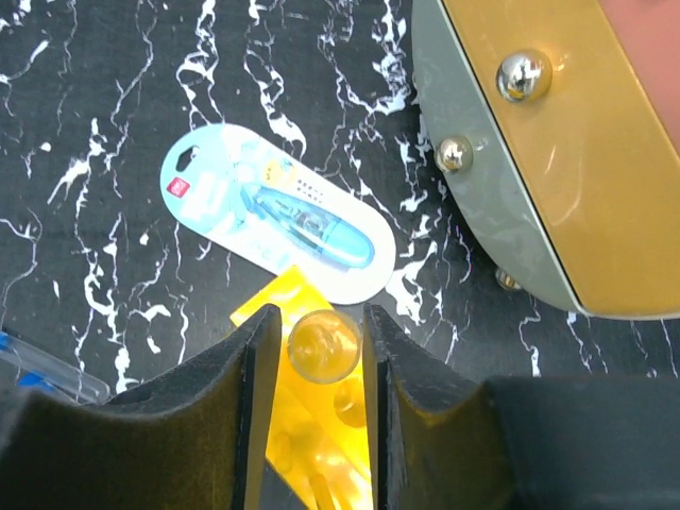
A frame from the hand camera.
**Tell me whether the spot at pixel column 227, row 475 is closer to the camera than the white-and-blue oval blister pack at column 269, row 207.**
Yes.

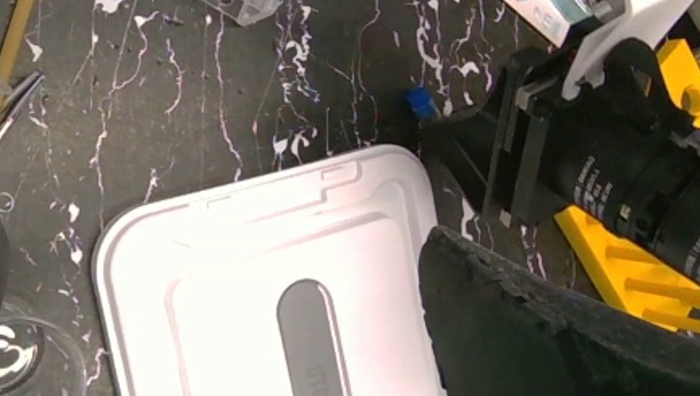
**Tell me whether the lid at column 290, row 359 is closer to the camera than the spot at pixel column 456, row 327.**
No.

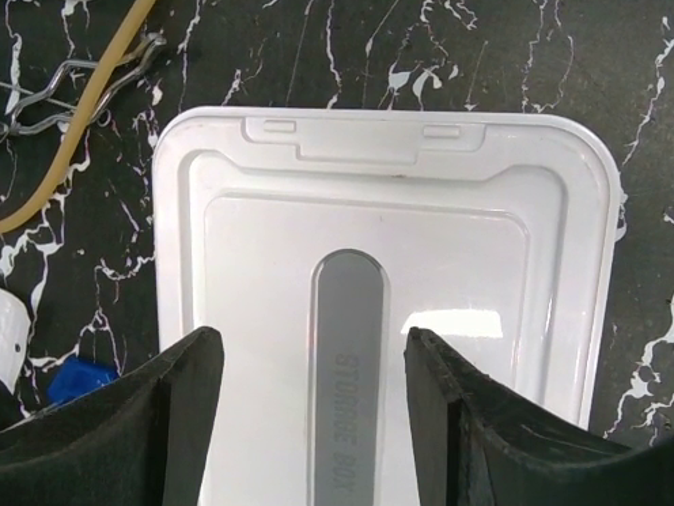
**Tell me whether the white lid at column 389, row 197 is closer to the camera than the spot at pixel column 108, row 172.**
Yes.

